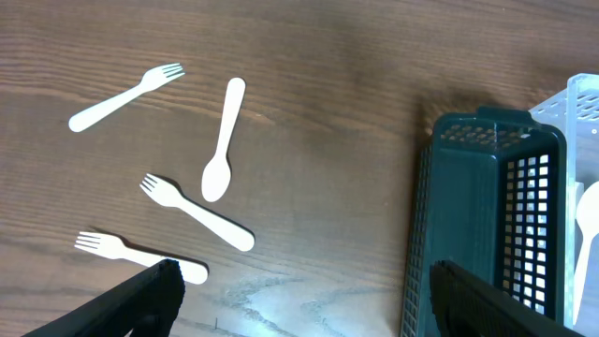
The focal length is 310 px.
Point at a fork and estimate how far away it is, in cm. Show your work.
Pixel: (165, 73)
Edges: (69, 126), (179, 64)
Apparent size = sqrt((179 - 69)**2 + (126 - 64)**2) = 126 px
True size ~ 16.3 cm
Distance = focal length * true size / apparent size = 310 * 16.3 / 126 = 40.1 cm
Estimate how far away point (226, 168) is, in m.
0.379
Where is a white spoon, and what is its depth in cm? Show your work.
Pixel: (217, 171)
Edges: (211, 201), (236, 78)
Apparent size = sqrt((236 - 211)**2 + (201 - 78)**2) = 126 px
True size ~ 16.2 cm
Distance = focal length * true size / apparent size = 310 * 16.2 / 126 = 39.9 cm
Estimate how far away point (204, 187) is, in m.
0.376
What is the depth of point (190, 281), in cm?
36.0
